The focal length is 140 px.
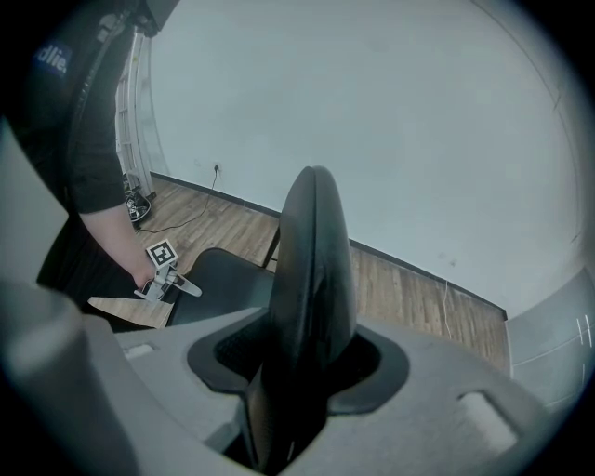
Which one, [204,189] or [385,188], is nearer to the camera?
[385,188]

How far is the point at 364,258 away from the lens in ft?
3.953

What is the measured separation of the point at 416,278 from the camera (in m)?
1.181

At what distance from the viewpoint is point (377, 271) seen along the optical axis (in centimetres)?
114.5

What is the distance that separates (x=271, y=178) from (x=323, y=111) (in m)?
0.600

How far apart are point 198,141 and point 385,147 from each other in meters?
1.445

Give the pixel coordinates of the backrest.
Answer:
[310, 271]

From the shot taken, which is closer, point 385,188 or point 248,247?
point 385,188

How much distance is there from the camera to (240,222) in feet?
3.831

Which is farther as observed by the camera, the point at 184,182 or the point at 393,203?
the point at 184,182

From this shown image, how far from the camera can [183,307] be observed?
31.1 cm

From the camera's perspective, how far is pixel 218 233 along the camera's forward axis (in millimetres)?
1055

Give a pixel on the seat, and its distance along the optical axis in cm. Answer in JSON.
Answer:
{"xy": [229, 278], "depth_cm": 41.1}

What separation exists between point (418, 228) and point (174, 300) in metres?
1.456

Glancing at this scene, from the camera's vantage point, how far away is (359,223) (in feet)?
3.553

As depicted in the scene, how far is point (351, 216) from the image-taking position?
1058 millimetres

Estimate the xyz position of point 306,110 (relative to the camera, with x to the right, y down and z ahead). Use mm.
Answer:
(39, -723, 629)

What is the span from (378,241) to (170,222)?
185.6 cm

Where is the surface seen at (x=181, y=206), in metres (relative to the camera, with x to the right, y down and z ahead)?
(-1.146, -0.307, 1.119)
